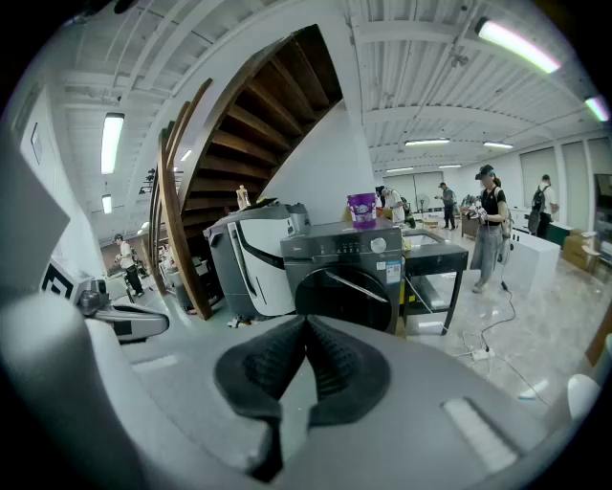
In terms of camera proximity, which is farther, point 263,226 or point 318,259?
point 263,226

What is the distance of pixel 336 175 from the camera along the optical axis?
1.887 metres

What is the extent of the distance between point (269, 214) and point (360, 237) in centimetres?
66.1

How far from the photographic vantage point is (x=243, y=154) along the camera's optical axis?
1.411 meters

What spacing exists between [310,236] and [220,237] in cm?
74.7

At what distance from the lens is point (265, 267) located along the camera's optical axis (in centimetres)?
100.5

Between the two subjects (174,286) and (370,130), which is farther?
(370,130)

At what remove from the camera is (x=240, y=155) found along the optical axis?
141.3 centimetres

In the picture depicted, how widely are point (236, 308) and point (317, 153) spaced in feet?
6.999

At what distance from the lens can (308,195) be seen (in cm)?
202.3

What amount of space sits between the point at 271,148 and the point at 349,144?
108.1cm

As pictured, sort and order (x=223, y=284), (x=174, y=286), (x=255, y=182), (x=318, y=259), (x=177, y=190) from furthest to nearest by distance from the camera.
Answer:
(x=255, y=182) > (x=174, y=286) > (x=177, y=190) > (x=223, y=284) > (x=318, y=259)

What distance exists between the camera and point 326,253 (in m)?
0.673

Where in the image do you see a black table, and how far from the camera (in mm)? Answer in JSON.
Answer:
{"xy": [435, 261], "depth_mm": 835}

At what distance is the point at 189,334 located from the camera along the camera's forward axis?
3.996 feet

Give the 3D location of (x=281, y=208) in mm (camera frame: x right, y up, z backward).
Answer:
(-205, 303, -1121)

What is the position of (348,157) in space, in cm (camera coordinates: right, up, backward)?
(57.4, 124.0, -180.0)

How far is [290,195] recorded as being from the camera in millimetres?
2097
